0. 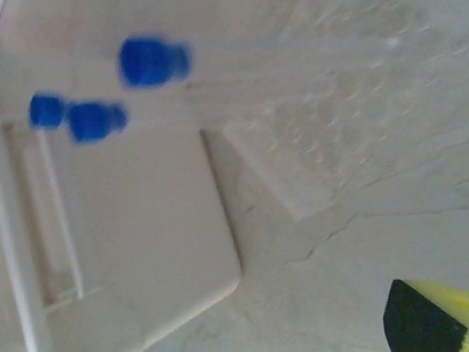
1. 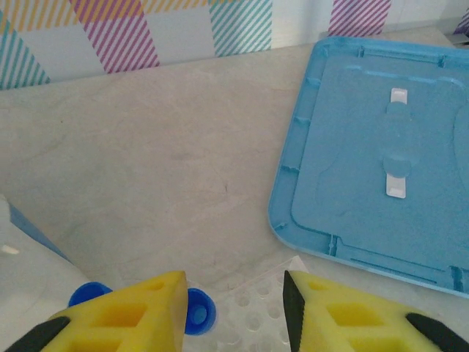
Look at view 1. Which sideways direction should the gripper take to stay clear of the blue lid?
left
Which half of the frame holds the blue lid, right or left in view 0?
left
